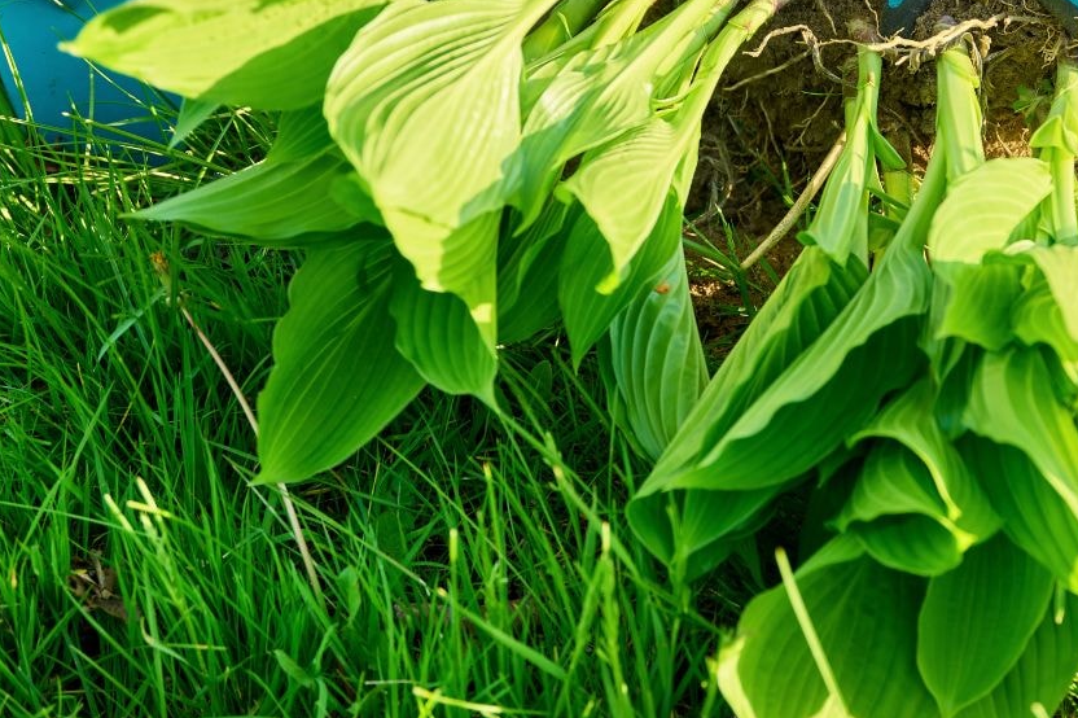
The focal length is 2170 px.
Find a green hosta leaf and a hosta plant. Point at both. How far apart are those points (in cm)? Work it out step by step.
Green hosta leaf: pixel (763, 360), depth: about 92.4 cm
Hosta plant: pixel (450, 95), depth: about 92.4 cm
Gap across the image: about 17.5 cm
Depth gap = 92.4 - 92.4 = 0.0 cm
Straight-line distance = sqrt(gap across the image^2 + depth gap^2) = sqrt(17.5^2 + 0.0^2) = 17.5 cm
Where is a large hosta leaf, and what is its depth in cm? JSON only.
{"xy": [435, 132], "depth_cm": 90.8}
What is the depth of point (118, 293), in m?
1.072
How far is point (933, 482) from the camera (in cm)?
86.8
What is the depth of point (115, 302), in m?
1.057
